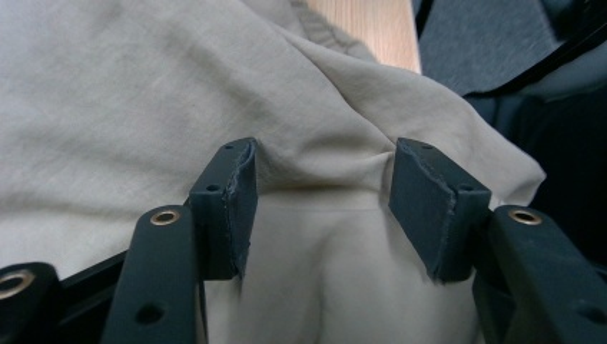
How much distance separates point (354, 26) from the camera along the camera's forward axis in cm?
16.7

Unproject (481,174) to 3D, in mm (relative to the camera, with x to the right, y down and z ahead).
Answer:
(65, 1, 112)

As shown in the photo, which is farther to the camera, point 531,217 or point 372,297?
point 372,297

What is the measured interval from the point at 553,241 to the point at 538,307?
19mm

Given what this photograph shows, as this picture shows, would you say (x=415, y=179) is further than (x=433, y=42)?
No

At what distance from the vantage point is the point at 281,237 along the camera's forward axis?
0.103 m

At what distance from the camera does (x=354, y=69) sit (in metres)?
0.117

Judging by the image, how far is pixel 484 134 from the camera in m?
0.116

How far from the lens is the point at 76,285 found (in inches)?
2.42

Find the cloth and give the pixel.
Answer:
(322,165)

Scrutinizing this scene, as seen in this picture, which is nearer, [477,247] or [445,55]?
[477,247]

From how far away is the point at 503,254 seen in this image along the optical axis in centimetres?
6.7

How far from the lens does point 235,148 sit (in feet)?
0.319

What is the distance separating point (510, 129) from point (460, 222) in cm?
17.9

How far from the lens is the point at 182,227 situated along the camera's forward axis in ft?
0.224

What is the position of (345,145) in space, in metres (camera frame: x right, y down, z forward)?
(0.015, -0.009, 0.109)

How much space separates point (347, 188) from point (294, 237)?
0.083 ft

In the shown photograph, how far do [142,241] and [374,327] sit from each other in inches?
2.63
